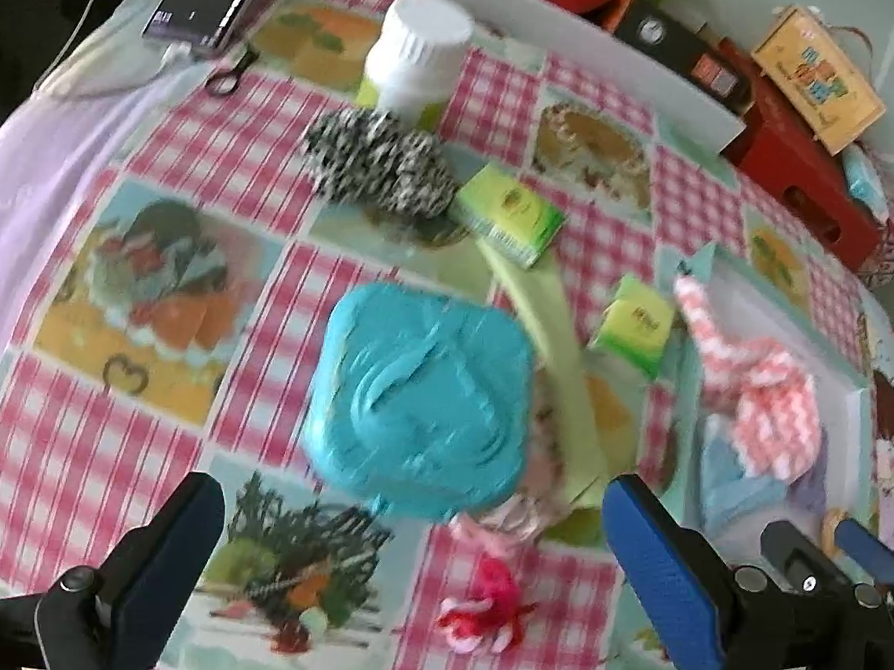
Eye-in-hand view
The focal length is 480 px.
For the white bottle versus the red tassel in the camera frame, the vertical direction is up.
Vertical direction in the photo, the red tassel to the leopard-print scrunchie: up.
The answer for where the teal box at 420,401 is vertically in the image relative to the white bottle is down.
